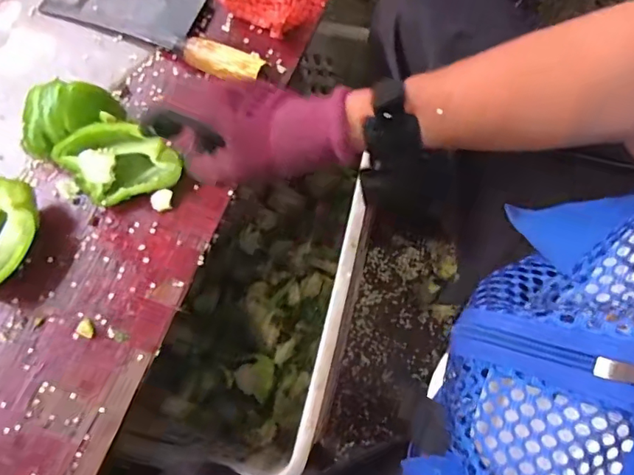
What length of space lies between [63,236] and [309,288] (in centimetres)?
29.3

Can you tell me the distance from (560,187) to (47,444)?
50.5 cm

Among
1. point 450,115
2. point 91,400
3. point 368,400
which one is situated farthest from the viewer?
point 368,400

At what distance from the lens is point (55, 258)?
0.494m

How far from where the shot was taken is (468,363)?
9.34 inches

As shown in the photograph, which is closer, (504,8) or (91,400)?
(504,8)

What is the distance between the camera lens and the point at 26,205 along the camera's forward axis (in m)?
0.468

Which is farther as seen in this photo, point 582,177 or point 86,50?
point 86,50

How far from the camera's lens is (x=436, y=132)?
0.340 meters

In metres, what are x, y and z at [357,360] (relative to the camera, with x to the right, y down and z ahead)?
(0.065, 0.197, 0.799)

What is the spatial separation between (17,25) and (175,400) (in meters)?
0.470

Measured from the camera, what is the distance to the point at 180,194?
1.623 feet

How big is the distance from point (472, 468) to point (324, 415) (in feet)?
1.969

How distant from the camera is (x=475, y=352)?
23.5cm

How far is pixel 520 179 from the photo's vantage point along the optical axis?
0.458m

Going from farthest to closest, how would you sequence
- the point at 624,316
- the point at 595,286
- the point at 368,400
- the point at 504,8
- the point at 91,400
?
1. the point at 368,400
2. the point at 91,400
3. the point at 504,8
4. the point at 595,286
5. the point at 624,316

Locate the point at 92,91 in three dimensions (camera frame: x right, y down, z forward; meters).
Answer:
(-0.208, -0.135, 0.491)

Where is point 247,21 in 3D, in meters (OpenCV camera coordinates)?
(-0.071, -0.224, 0.542)

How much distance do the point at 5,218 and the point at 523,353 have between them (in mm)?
443

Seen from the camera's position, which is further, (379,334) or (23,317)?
(379,334)

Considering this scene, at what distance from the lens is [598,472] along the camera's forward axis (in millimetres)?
179

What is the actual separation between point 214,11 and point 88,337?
0.360m

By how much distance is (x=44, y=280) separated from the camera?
0.488 m
